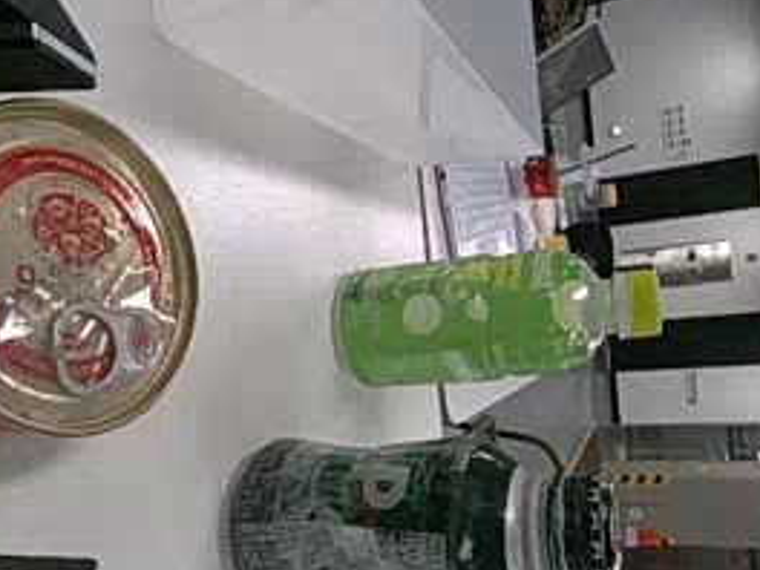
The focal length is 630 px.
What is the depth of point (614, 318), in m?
0.280
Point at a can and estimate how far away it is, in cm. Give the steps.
Pixel: (38, 254)
Opposite edges: (35, 102), (40, 433)
Span in the image = √((40 − 35)² + (433 − 102)²) = 331 px
Actual span ≈ 7.2 cm
Distance = focal length × actual span ÷ span in the image = 630 × 7.2 ÷ 331 = 13.7 cm
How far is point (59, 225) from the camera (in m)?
0.141
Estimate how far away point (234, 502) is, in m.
0.225
